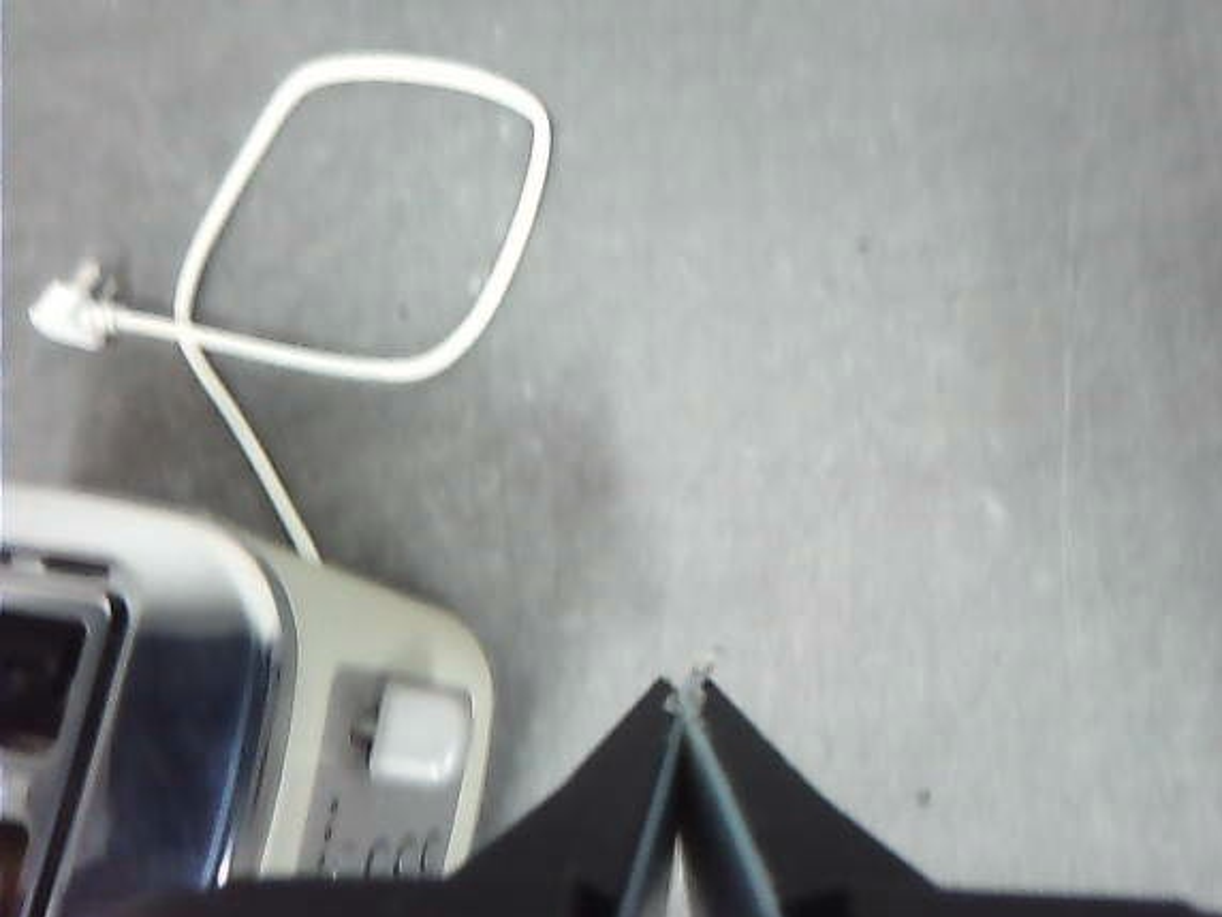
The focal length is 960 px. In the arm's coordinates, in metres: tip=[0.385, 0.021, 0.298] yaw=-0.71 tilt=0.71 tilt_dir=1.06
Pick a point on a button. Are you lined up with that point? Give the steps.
Button: at (419, 742)
Spot straight below the gripper: (804, 784)
Gap right in the picture ≈ -0.109 m
Gap up in the picture ≈ 0.006 m
Picture right, in the arm's axes = (cos(yaw), sin(yaw)) = (cos(-0.71), sin(-0.71)) = (0.758, -0.652)
Picture up, in the arm's axes = (-sin(yaw), cos(yaw)) = (0.652, 0.758)
Move = gap right × picture right + gap up × picture up = -0.109 × (0.758, -0.652) + 0.006 × (0.652, 0.758) = (-0.079, 0.076) m
New position = tip + move = (0.385, 0.021) + (-0.079, 0.076) = (0.306, 0.097) m
Length of the move = √((-0.079)² + 0.076²) = 0.110 m
Lined up (within 0.02 m)? 0.110 ≥ 0.02, so no
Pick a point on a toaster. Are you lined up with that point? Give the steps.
Toaster: at (229, 710)
Spot straight below the gripper: (804, 784)
Gap right in the picture ≈ -0.140 m
Gap up in the picture ≈ 0.011 m
Picture right, in the arm's axes = (cos(yaw), sin(yaw)) = (cos(-0.71), sin(-0.71)) = (0.758, -0.652)
Picture up, in the arm's axes = (-sin(yaw), cos(yaw)) = (0.652, 0.758)
Move = gap right × picture right + gap up × picture up = -0.140 × (0.758, -0.652) + 0.011 × (0.652, 0.758) = (-0.099, 0.100) m
New position = tip + move = (0.385, 0.021) + (-0.099, 0.100) = (0.286, 0.121) m
Length of the move = √((-0.099)² + 0.100²) = 0.141 m
Lined up (within 0.02 m)? 0.141 ≥ 0.02, so no
